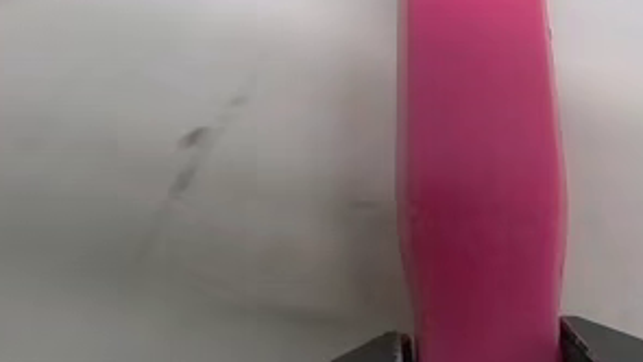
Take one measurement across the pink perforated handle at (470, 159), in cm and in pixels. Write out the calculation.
Actual size: about 1.9 cm
Edge pixels: (399, 161), (560, 158)
Apparent size = sqrt((560 - 399)^2 + (161 - 158)^2) = 161 px
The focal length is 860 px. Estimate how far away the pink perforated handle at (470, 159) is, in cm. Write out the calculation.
Distance from the camera = focal length * actual size / apparent size = 860 * 1.9 / 161 = 10.1 cm
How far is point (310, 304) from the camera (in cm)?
11.1
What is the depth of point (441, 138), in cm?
10.5
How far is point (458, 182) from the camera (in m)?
0.101
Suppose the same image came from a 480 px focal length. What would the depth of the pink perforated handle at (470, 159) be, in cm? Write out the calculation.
Distance from the camera = focal length * actual size / apparent size = 480 * 1.9 / 161 = 5.7 cm
